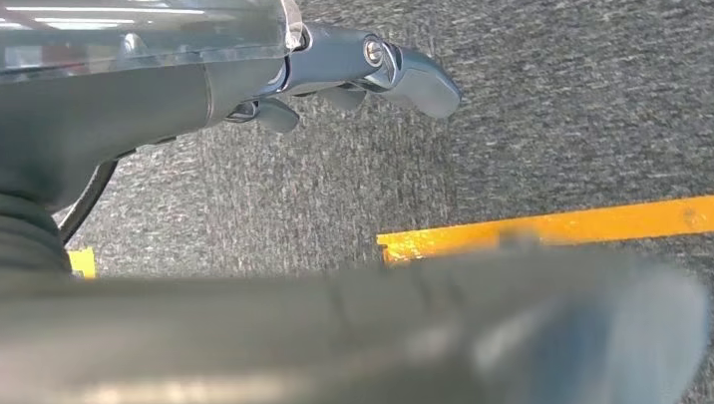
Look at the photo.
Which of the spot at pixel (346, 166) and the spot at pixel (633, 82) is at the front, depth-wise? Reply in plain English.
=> The spot at pixel (633, 82) is nearer the lens.
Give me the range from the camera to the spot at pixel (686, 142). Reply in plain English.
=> That's 49.2 cm.
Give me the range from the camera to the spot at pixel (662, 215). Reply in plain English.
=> 50.7 cm or so.
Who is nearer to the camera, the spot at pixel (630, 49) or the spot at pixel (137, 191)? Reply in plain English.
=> The closer one is the spot at pixel (630, 49).
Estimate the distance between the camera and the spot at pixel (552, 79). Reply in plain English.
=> Maybe 53.9 cm.
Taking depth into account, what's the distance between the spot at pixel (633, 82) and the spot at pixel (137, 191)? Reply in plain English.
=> It comes to 84.6 cm.
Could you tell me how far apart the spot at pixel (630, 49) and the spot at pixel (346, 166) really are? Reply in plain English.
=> Roughly 38.8 cm.
